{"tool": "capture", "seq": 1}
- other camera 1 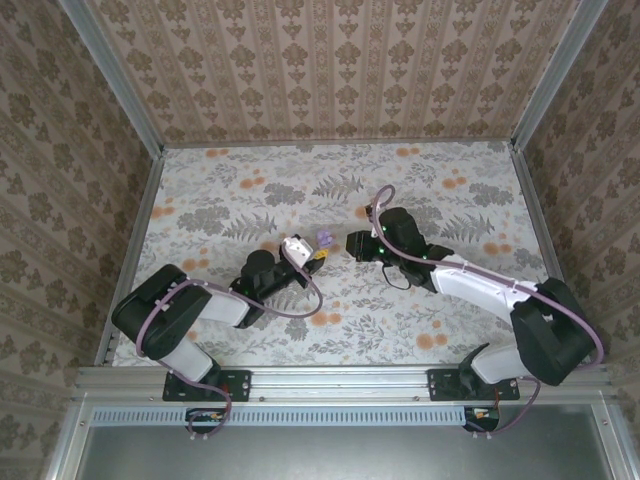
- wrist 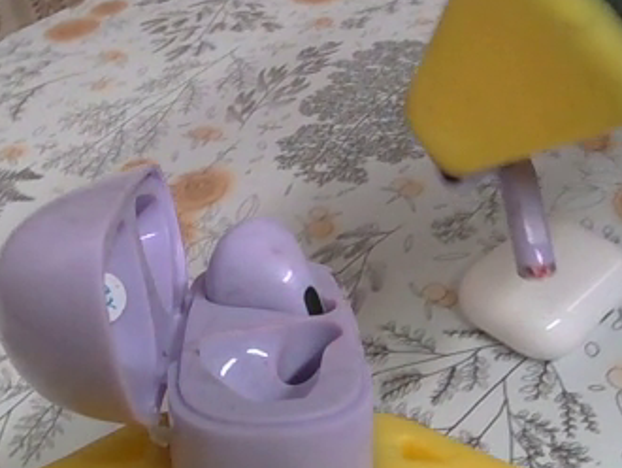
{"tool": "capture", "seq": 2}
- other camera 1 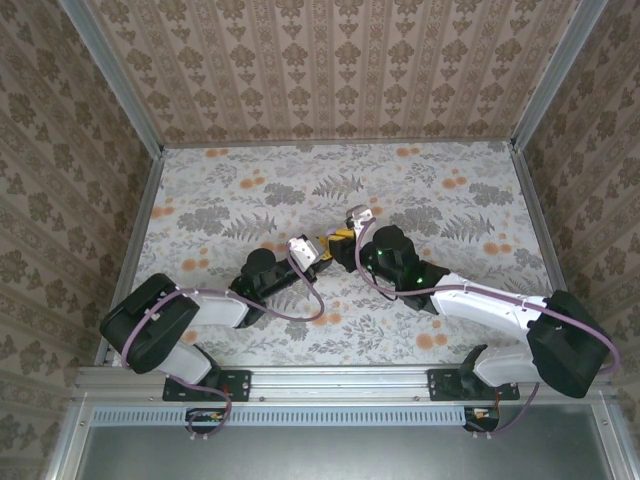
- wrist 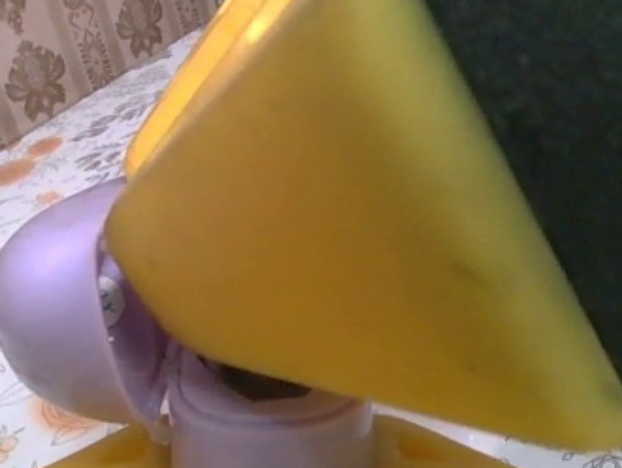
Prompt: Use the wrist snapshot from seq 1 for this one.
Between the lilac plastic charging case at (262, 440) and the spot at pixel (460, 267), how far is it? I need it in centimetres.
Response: 23.9 cm

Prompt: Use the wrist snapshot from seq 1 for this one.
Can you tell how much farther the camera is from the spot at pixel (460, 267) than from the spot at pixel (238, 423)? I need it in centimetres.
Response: 23.0 cm

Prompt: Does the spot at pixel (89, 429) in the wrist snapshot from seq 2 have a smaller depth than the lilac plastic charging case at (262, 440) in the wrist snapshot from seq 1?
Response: Nope

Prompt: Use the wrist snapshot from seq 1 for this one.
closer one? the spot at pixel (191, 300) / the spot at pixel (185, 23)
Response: The spot at pixel (191, 300)

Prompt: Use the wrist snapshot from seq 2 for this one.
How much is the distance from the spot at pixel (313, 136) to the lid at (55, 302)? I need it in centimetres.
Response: 3.3 cm

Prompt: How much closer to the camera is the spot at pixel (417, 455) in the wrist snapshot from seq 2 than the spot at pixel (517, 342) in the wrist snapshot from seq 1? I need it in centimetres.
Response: 17.3 cm

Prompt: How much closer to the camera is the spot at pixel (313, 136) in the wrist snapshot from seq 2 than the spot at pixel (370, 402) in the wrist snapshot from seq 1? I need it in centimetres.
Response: 2.7 cm

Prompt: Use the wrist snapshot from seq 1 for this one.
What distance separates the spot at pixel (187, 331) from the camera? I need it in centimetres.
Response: 8.3 cm

